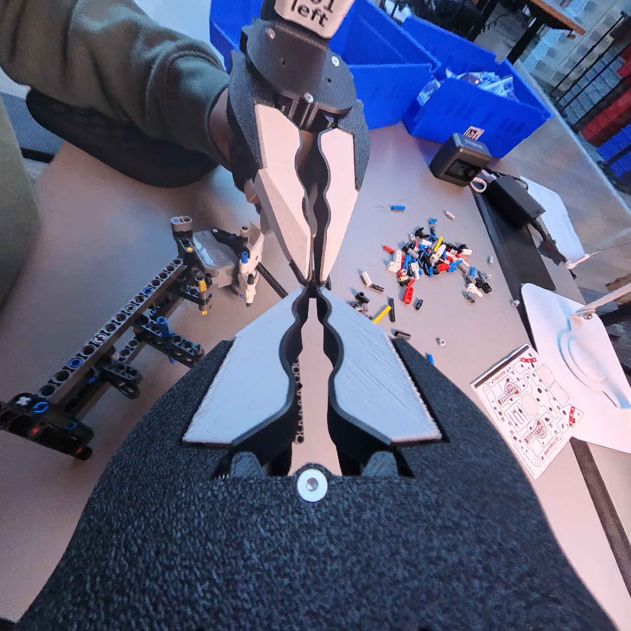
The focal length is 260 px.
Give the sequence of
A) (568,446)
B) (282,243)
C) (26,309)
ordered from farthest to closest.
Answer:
(568,446)
(26,309)
(282,243)

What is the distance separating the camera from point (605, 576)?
0.249m

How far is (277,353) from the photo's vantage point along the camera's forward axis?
0.294ft

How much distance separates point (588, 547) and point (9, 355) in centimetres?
52.2

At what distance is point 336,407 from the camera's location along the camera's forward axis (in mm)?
72

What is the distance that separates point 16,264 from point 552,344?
590mm

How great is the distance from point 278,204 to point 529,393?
36.0 centimetres

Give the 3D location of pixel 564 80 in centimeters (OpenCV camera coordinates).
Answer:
(364.4, -343.7, 387.5)

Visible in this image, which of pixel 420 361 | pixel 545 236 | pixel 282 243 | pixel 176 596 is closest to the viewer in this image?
pixel 176 596

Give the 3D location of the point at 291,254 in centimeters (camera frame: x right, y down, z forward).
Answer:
(-1.4, -3.4, 14.7)

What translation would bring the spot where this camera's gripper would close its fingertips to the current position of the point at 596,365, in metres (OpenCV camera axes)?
(0.392, 0.085, 0.216)

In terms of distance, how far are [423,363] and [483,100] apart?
61.8 centimetres

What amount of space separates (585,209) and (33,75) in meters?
3.748

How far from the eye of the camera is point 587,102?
3.548m

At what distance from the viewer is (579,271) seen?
192.5cm

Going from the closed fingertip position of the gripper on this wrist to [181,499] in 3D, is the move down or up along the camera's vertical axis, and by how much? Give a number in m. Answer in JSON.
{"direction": "down", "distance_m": 0.049}

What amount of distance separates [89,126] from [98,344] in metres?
0.259

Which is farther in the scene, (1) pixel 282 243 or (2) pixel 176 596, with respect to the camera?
(1) pixel 282 243

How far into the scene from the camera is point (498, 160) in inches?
23.89

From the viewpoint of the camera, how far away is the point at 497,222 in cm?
48.0

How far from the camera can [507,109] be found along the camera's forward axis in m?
0.504

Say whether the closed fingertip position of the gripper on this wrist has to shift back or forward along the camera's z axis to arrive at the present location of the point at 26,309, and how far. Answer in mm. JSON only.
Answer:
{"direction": "forward", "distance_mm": 46}

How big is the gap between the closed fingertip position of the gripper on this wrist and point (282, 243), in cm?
3.3

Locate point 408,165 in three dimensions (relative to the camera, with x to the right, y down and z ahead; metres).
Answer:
(0.164, -0.266, 0.469)

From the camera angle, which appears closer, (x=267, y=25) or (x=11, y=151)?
(x=267, y=25)

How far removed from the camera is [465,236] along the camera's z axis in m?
0.428

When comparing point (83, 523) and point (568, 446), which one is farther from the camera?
point (568, 446)
